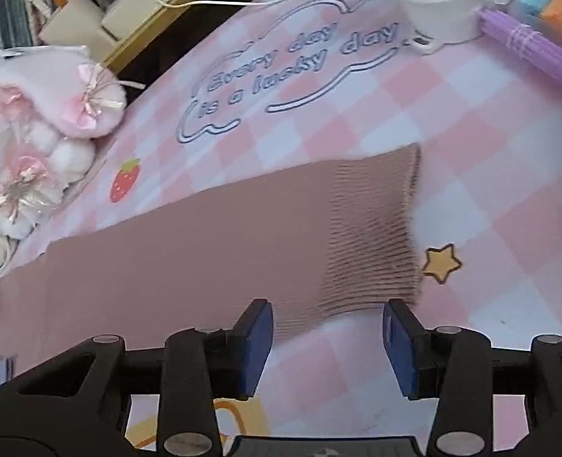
Find the depth of the spot at pixel <353, 415>. Answer: 16.4 cm
Find the depth of the spot at pixel <266, 433>. Answer: 18.3 cm
Find the depth of the spot at pixel <123, 147>. Answer: 39.2 cm
Find the depth of the spot at pixel <134, 371>. Answer: 8.7 cm
Find the depth of the spot at pixel <480, 366>. Answer: 7.7 cm
